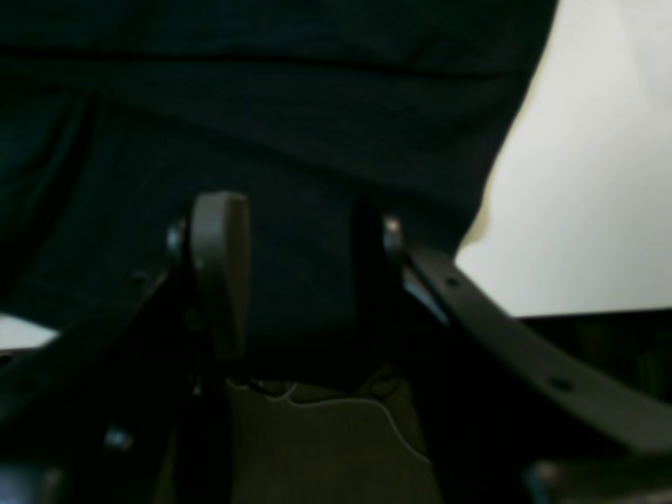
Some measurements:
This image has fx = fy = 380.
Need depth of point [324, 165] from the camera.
about 18 centimeters
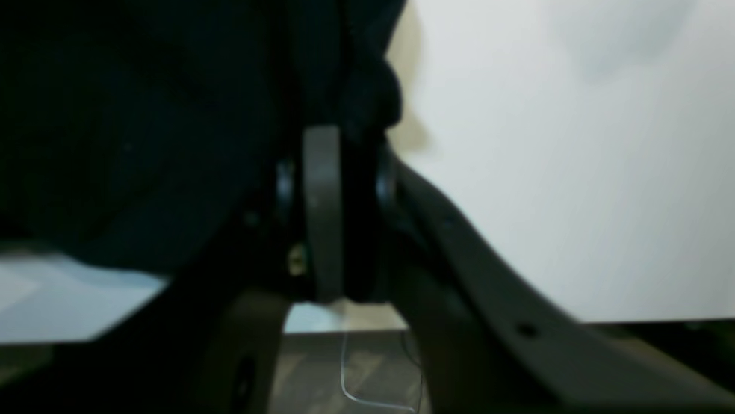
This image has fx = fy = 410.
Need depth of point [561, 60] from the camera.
about 13 centimeters
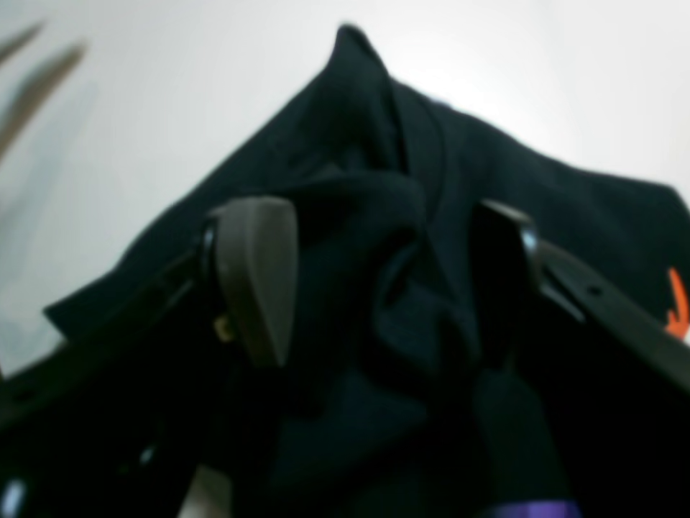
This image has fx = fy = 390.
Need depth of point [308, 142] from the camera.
about 19 centimeters
